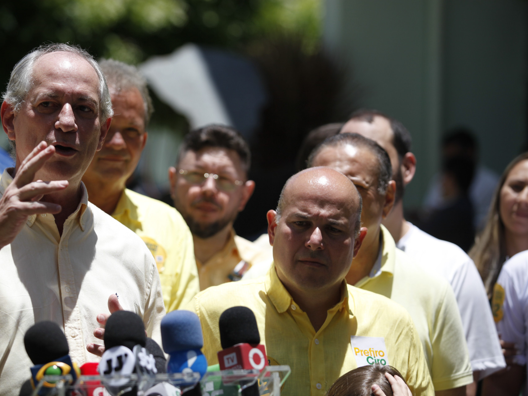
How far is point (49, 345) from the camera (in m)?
2.517
